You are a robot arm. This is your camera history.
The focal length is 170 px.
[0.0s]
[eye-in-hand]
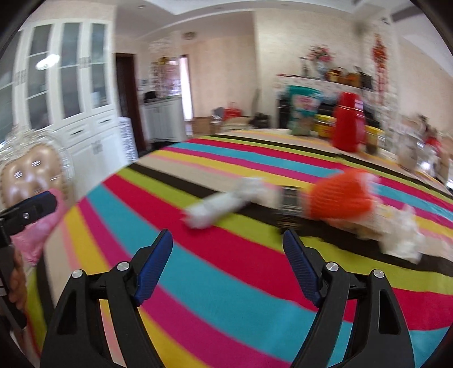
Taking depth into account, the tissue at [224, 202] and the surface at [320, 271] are 0.232 metres apart.
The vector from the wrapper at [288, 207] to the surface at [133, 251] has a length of 0.245 metres.
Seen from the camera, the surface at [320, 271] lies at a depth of 0.067 metres.
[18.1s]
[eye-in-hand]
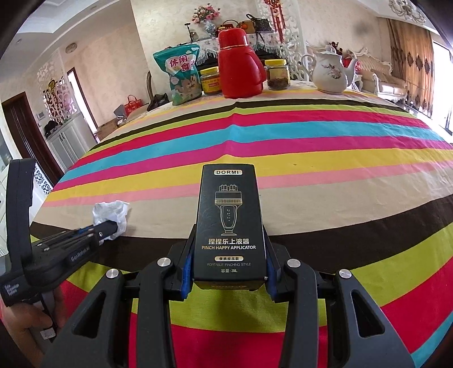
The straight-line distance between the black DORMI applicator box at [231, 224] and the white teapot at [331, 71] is 0.566 metres.
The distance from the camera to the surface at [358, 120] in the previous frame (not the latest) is 0.488 metres.
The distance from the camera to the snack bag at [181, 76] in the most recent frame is 0.517 metres.
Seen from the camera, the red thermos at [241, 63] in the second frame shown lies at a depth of 0.423 metres.
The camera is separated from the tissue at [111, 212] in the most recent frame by 0.181 metres.
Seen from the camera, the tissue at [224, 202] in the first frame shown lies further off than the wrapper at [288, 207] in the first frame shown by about 0.047 metres.
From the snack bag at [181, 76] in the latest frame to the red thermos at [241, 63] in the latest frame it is 0.226 metres.
